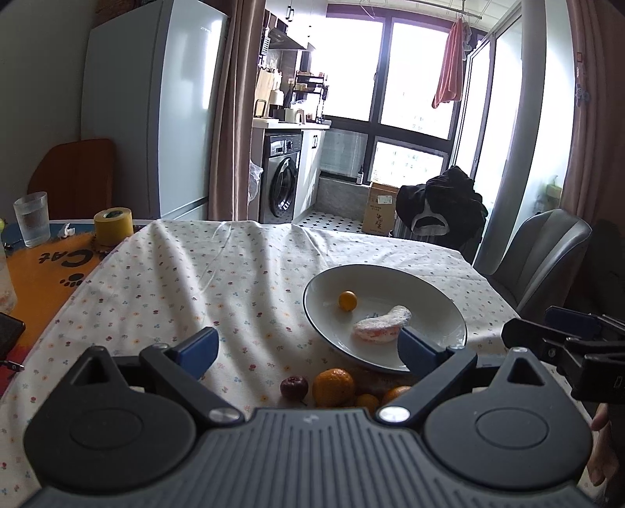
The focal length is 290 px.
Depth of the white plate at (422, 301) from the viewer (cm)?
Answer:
around 38.9 cm
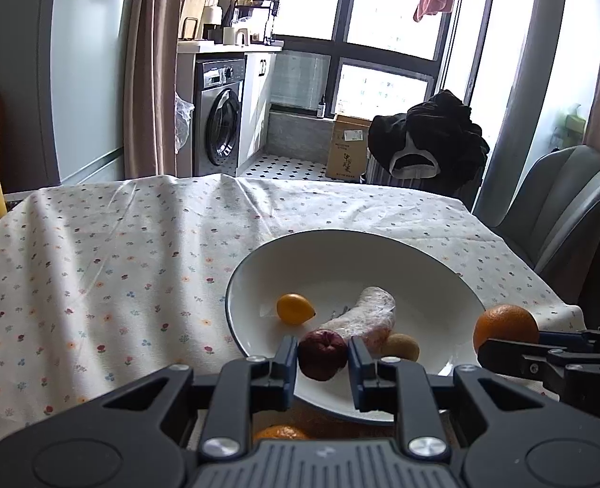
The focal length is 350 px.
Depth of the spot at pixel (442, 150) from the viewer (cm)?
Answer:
around 113.0 cm
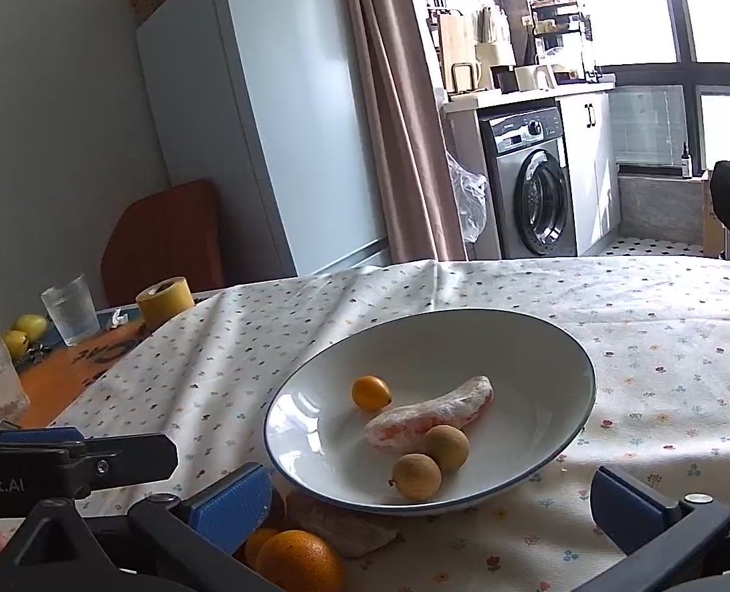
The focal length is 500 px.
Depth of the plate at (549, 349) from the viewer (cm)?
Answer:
around 31.8 cm
